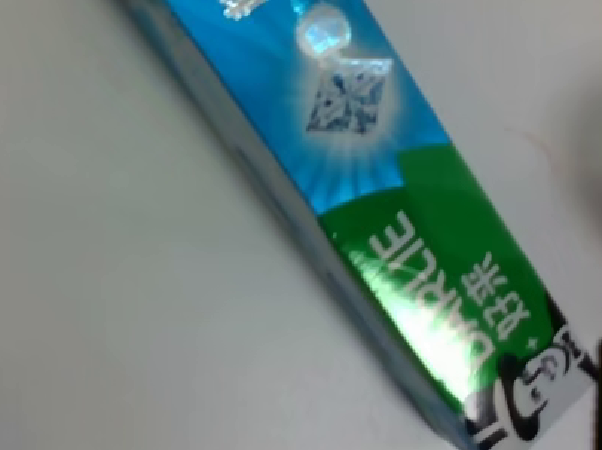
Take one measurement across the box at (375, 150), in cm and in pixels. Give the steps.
Actual size ≈ 6.5 cm
Opposite edges: (280, 215), (433, 112)
Apparent size = √((433 - 280)² + (215 - 112)²) = 184 px
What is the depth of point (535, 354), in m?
0.331
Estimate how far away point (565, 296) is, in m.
0.389
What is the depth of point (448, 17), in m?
0.355
